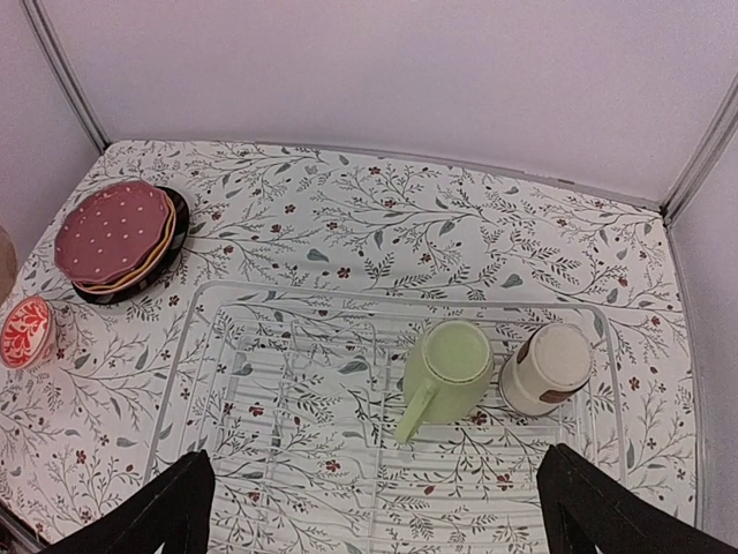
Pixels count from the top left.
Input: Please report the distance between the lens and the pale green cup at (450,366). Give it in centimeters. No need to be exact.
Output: about 30 cm
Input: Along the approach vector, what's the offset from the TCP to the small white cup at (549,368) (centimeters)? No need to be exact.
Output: about 18 cm
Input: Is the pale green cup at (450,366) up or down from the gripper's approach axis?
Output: down
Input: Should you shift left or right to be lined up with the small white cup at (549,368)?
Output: right
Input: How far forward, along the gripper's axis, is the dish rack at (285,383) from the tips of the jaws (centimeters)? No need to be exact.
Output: about 27 cm
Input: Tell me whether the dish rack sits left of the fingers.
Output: yes
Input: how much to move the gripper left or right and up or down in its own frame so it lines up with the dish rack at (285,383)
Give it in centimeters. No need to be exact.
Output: left: 10 cm and down: 20 cm
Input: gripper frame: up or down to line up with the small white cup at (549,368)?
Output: down
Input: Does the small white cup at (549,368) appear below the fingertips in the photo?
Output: no
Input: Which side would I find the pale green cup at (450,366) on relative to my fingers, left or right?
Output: right
